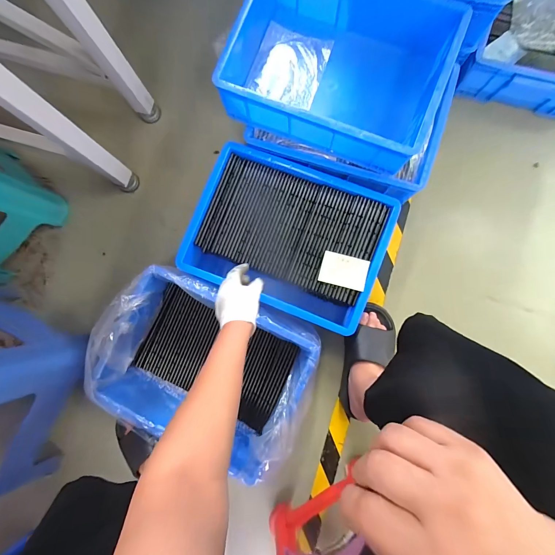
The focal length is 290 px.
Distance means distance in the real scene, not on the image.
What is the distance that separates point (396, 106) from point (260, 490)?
95.9cm

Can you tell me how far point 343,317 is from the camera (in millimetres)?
660

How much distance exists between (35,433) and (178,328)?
0.350m

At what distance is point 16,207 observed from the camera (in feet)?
2.164

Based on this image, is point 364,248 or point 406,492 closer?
point 406,492

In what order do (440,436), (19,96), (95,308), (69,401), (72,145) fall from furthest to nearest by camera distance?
(69,401)
(95,308)
(72,145)
(19,96)
(440,436)

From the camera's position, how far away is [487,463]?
17.6cm

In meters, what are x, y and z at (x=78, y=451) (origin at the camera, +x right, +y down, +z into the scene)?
(-0.564, 0.494, 0.826)

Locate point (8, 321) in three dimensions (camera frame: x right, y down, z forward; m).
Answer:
(-0.554, 0.091, 0.600)

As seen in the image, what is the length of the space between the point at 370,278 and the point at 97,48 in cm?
69.8

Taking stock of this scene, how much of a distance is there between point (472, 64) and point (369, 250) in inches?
20.25

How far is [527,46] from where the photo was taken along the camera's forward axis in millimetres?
736

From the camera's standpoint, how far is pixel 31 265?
751mm

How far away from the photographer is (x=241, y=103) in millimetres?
595

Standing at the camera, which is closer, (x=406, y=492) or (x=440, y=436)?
(x=406, y=492)

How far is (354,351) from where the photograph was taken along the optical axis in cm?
61.5

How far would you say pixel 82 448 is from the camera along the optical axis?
0.833 metres

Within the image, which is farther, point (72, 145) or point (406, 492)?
point (72, 145)

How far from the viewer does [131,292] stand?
0.624 metres

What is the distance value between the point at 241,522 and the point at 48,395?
520 millimetres

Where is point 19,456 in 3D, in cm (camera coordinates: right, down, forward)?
(-52.4, 36.3, 59.2)

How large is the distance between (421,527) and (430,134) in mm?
699

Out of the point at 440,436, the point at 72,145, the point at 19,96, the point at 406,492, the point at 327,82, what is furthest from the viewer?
the point at 327,82
